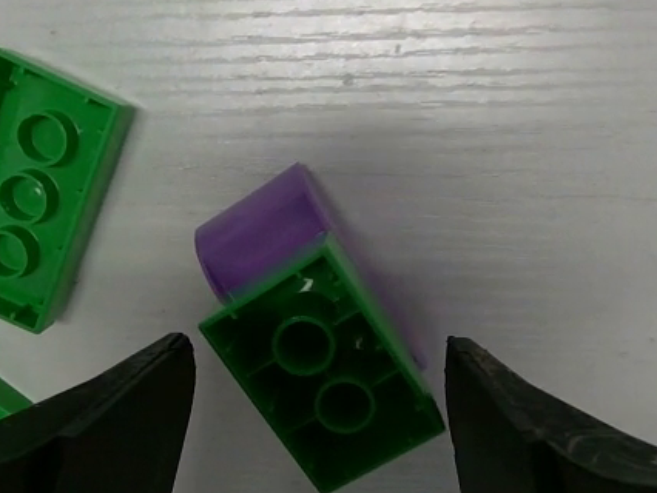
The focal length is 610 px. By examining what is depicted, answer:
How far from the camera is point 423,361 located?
0.167 meters

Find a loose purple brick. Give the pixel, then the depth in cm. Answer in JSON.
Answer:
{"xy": [261, 230], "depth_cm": 14.1}

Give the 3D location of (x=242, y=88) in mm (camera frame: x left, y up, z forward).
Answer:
(21, 39, 155)

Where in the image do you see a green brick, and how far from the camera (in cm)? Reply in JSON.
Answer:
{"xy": [327, 399], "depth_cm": 12.8}

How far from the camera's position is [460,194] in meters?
0.157

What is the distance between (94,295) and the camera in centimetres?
16.8

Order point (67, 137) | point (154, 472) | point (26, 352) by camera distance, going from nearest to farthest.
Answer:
point (154, 472)
point (67, 137)
point (26, 352)

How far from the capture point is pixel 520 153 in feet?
0.507

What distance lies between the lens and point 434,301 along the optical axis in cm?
16.4

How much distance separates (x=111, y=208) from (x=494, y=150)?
10.1cm

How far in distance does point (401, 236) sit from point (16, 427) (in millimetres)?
102

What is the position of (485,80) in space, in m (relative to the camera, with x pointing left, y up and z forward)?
(-0.039, 0.041, 0.151)

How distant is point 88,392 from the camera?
0.103 metres

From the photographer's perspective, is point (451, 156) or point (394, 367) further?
point (451, 156)

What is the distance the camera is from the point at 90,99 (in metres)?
0.146

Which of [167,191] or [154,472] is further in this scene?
[167,191]

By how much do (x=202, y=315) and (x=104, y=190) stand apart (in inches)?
1.65

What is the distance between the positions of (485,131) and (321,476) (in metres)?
0.092

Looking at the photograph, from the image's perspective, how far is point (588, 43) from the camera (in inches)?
5.84
